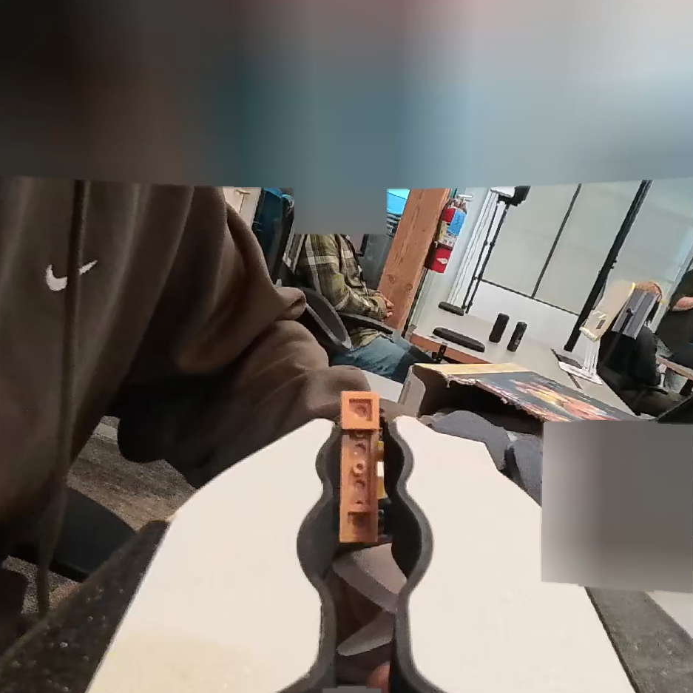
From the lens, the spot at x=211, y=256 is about 37 centimeters away.
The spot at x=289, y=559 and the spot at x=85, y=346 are 24 centimeters apart.
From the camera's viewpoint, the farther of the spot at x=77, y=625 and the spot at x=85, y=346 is the spot at x=85, y=346.
